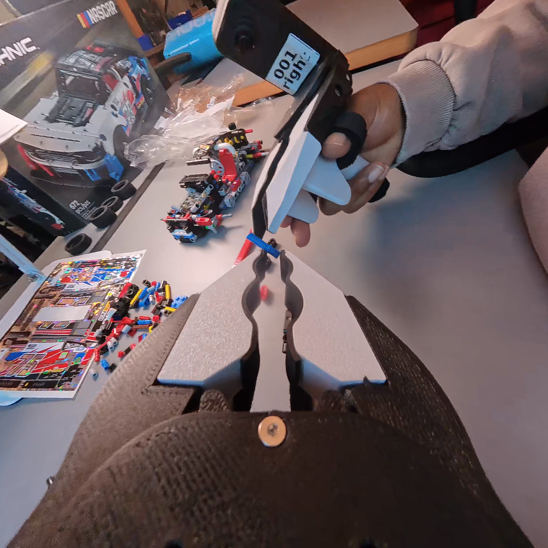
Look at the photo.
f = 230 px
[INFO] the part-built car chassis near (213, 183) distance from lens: 33.1 centimetres
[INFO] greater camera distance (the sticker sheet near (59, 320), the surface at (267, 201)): the sticker sheet near (59, 320)
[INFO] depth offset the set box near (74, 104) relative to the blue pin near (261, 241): 27.3 centimetres
